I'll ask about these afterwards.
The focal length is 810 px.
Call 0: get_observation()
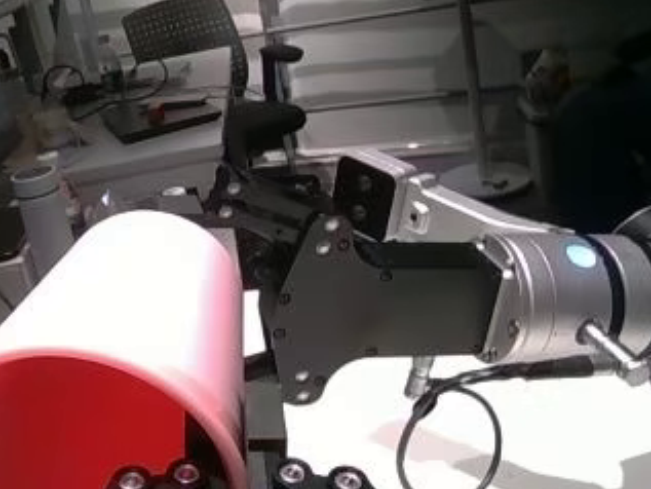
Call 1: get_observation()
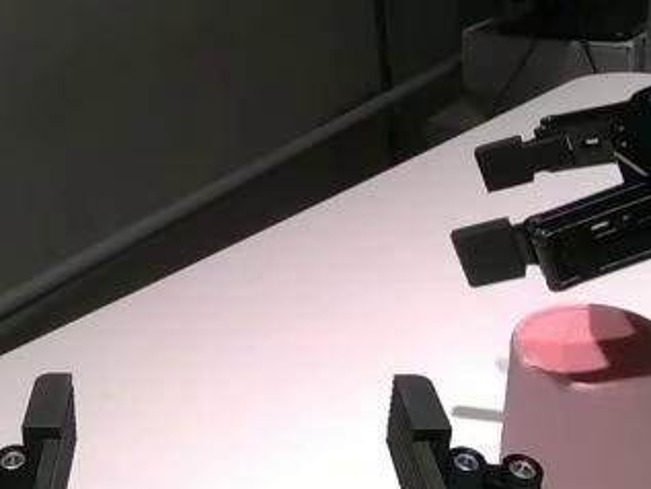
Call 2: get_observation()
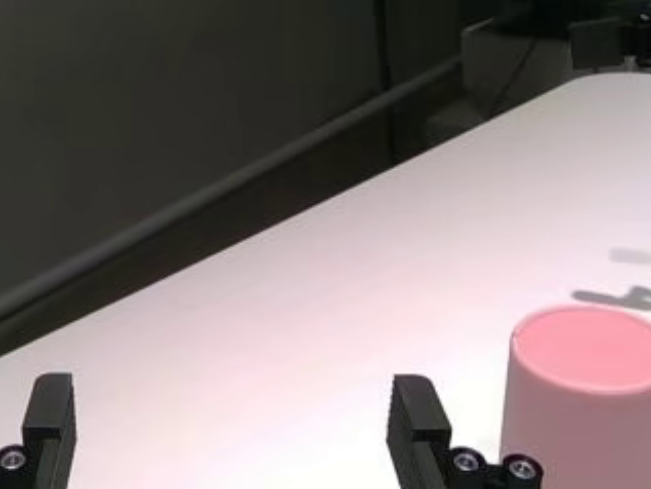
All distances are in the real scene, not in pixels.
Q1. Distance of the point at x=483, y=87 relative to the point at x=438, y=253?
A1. 0.84 meters.

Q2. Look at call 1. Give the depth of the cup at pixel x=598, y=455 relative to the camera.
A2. 0.28 meters.

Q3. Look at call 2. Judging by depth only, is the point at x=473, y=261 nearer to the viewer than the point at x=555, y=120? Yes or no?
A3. Yes.

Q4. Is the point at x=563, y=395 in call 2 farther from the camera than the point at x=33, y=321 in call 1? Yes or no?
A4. No.

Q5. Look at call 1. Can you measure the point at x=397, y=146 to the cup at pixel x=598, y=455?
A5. 1.36 meters.

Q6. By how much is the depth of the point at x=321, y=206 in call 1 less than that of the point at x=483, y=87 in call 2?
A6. 0.71 meters.

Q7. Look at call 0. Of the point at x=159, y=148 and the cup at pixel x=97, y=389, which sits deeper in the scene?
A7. The point at x=159, y=148.

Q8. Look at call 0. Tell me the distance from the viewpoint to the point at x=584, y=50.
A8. 3.11 meters.

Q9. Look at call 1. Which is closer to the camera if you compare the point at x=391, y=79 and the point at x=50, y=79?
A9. The point at x=50, y=79.

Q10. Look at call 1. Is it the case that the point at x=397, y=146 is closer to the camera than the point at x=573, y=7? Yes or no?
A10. No.

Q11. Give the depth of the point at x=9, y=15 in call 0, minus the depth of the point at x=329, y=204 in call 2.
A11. 1.86 meters.

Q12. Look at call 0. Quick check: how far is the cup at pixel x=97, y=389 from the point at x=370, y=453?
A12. 0.36 meters.

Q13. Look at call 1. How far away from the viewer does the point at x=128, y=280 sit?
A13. 1.11 meters.

